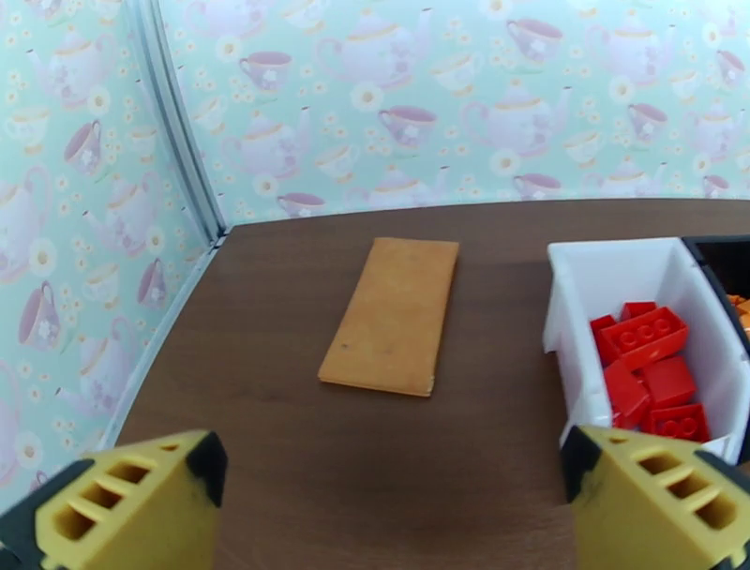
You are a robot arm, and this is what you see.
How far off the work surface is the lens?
It's 25 cm up.
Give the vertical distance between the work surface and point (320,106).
Its height is 13 cm.
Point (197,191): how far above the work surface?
Its height is 6 cm.
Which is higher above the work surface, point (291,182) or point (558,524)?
It's point (291,182).
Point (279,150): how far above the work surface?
It's 9 cm up.
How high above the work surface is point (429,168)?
Its height is 4 cm.
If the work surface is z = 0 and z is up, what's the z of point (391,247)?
Its height is 2 cm.
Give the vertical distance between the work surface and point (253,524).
It's 0 cm up.
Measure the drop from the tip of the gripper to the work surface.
I'd estimate 16 cm.
